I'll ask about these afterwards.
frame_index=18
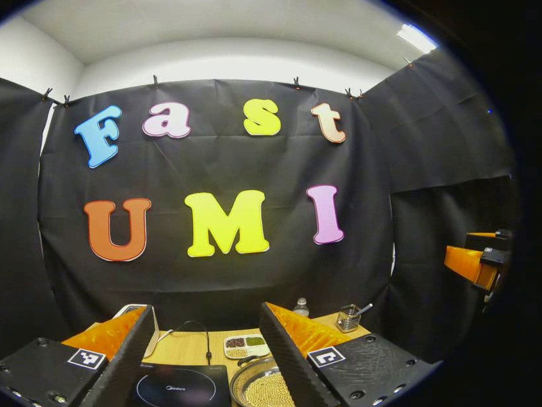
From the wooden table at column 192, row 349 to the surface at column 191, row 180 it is 73 cm.
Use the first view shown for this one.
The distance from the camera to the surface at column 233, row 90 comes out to 93 cm.
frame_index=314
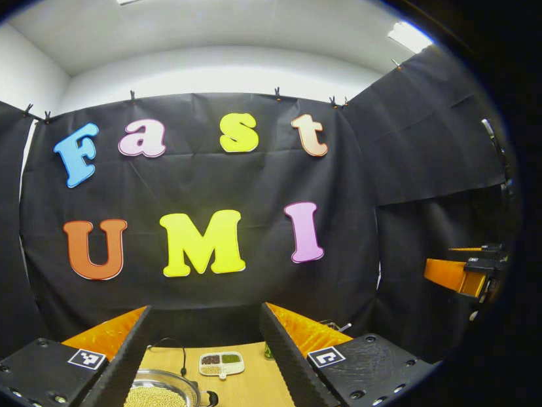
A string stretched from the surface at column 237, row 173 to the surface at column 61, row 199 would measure 81 cm.
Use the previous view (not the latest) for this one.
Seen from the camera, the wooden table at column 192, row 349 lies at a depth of 50 cm.
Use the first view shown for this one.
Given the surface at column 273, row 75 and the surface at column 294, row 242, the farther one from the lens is the surface at column 273, row 75.
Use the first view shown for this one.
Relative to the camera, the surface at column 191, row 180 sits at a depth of 79 cm.
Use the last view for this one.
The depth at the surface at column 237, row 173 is 89 cm.
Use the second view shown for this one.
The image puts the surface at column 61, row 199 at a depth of 56 cm.
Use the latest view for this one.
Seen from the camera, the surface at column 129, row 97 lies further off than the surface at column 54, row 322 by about 43 cm.
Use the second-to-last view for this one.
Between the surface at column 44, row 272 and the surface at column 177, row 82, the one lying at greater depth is the surface at column 177, row 82.
